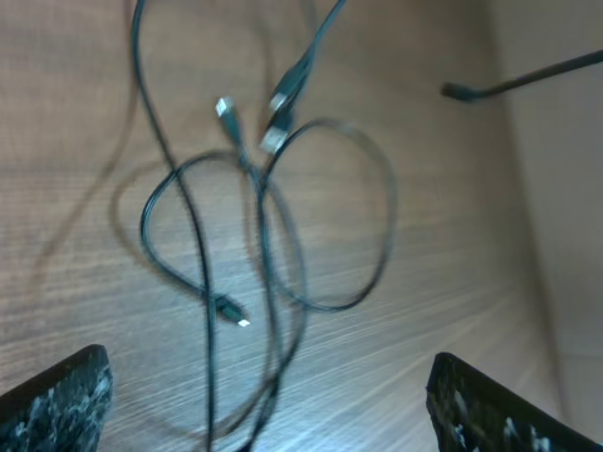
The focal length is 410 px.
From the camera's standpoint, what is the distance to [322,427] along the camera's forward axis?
27.3 centimetres

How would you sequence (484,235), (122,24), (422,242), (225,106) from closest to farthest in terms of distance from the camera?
(122,24) < (225,106) < (422,242) < (484,235)

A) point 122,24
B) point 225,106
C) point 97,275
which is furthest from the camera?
point 225,106

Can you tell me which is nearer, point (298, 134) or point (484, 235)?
point (298, 134)

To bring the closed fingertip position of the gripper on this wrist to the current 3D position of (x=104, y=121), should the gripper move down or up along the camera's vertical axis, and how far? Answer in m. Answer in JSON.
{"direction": "up", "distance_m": 0.086}

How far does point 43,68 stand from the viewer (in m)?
0.18

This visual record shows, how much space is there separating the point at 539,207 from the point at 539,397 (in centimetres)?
30.4

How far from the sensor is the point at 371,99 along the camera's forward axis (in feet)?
1.26

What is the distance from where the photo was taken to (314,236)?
297 millimetres

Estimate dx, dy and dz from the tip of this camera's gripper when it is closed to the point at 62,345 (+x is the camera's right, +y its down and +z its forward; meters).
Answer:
(-0.096, 0.017, 0.072)

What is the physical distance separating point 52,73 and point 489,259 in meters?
0.52

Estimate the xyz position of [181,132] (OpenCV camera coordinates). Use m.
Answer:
(-0.068, -0.053, 0.228)

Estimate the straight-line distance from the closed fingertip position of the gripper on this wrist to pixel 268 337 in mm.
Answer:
161

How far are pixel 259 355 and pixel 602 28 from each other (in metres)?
0.72

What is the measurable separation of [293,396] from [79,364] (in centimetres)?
20.1

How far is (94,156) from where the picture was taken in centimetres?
19.0

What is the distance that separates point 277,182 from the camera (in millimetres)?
278

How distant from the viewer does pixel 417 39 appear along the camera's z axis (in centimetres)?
48.2

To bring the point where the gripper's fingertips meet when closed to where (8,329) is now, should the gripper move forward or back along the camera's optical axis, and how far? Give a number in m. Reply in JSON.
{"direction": "forward", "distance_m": 0.059}

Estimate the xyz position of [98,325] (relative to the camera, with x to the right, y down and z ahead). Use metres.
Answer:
(-0.093, 0.046, 0.180)

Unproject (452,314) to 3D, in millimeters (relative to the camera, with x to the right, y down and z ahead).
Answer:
(158, 93, 437)

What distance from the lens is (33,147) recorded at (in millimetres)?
171

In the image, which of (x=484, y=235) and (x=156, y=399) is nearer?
(x=156, y=399)

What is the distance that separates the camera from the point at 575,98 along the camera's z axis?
66.6cm

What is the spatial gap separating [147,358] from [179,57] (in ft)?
0.55

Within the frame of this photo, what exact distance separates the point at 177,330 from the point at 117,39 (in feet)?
0.51

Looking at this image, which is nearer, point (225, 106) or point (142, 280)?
point (142, 280)
